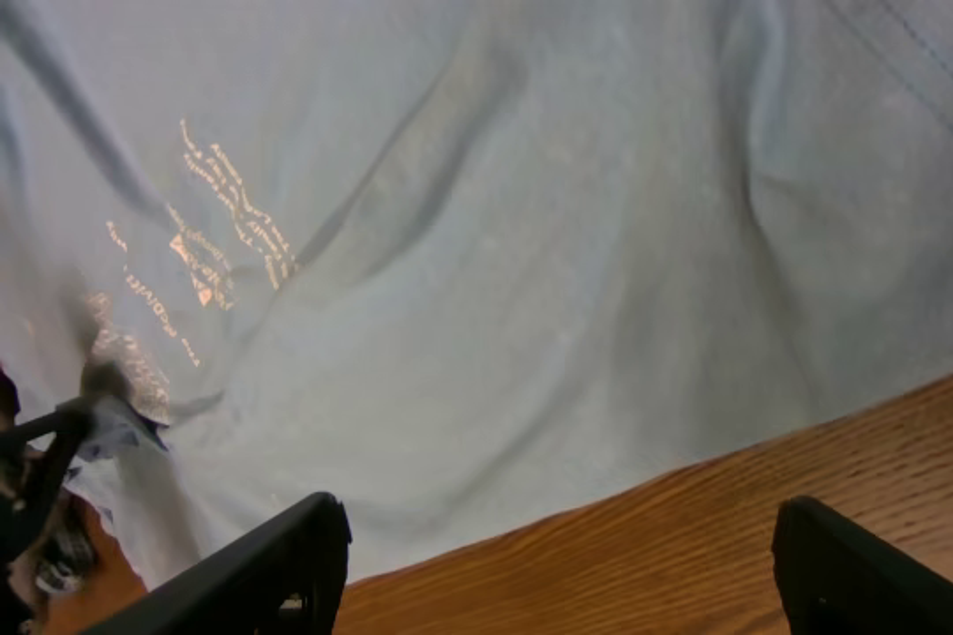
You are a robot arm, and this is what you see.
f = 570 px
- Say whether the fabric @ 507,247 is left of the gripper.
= yep
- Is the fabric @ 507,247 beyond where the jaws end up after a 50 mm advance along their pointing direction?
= yep
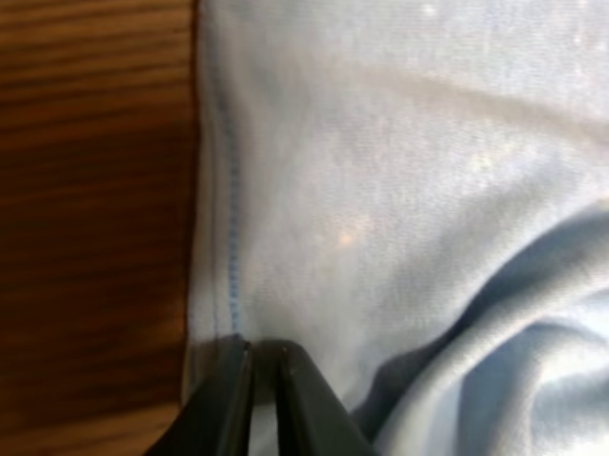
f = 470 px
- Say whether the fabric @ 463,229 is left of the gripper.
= nope
